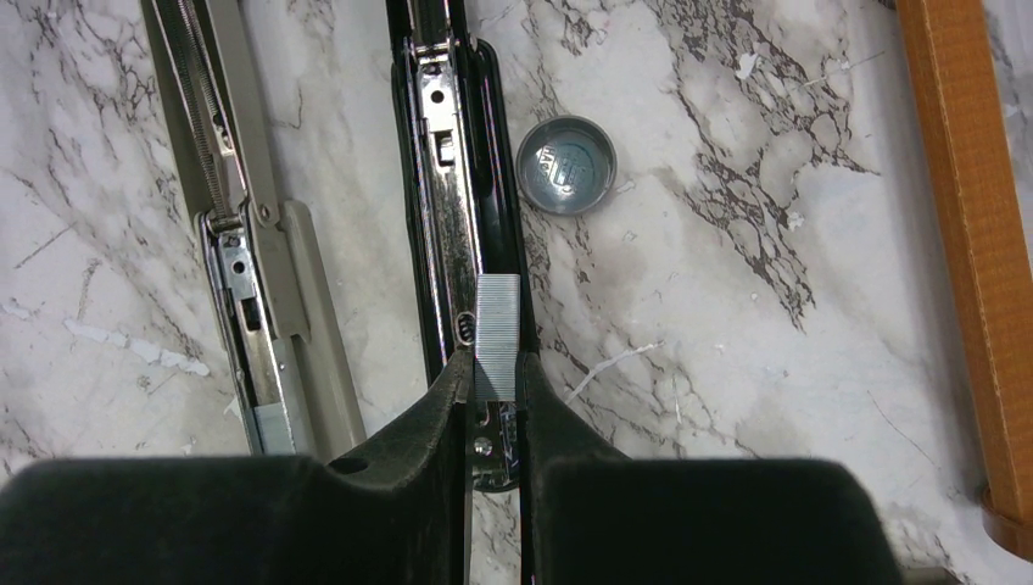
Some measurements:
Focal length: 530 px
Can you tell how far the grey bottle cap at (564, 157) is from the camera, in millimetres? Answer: 172 millimetres.
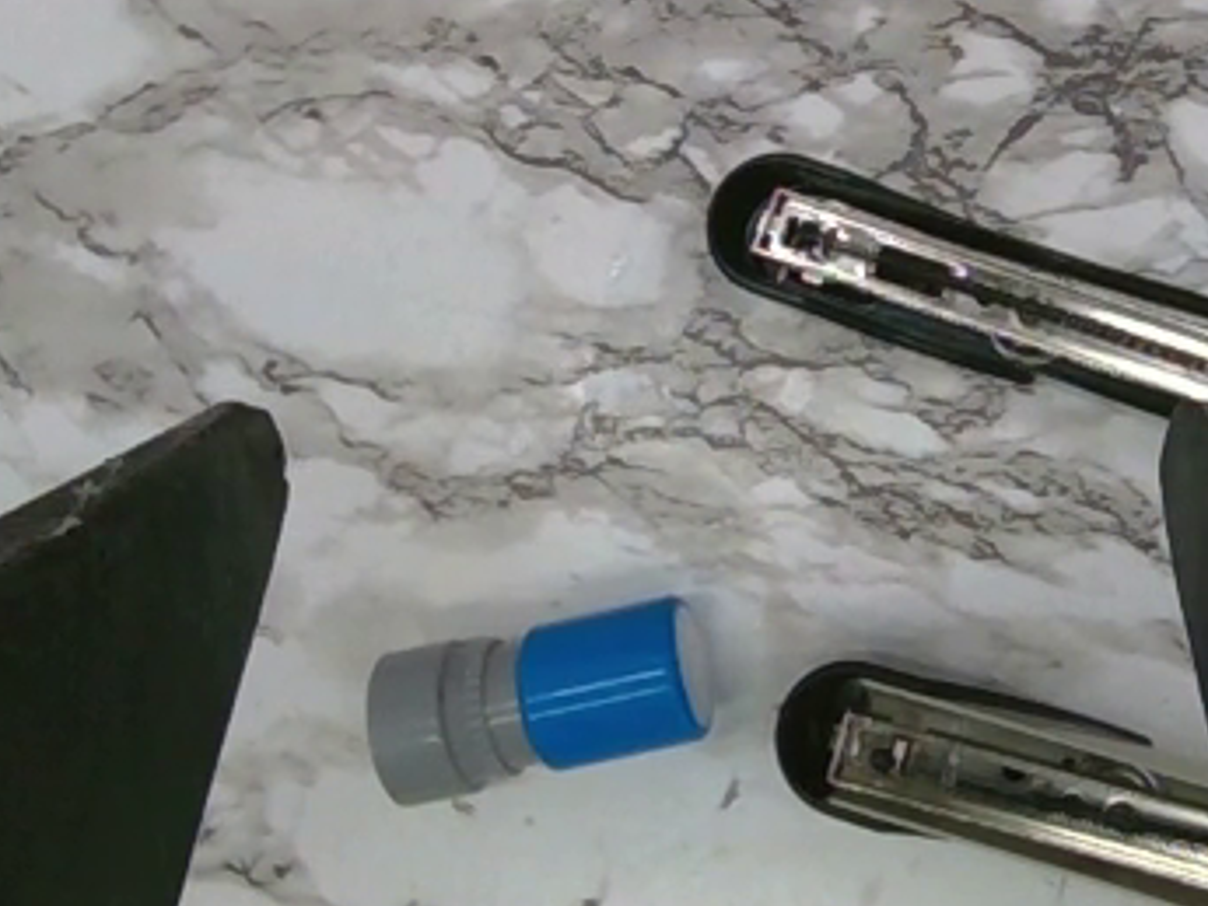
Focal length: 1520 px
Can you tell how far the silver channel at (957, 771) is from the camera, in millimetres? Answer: 264 millimetres.
